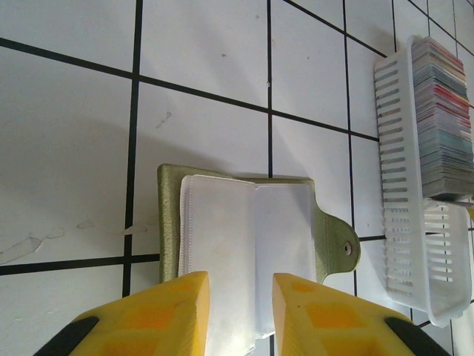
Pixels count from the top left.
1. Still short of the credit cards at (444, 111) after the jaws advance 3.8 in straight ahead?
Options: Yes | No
Yes
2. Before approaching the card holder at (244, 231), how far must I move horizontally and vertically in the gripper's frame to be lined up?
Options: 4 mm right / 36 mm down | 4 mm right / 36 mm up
4 mm right / 36 mm down
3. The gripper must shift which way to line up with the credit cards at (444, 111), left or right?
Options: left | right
right
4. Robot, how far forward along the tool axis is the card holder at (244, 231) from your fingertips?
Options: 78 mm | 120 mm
78 mm
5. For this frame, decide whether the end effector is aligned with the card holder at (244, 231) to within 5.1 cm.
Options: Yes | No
Yes
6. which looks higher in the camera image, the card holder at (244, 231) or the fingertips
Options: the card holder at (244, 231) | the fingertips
the card holder at (244, 231)
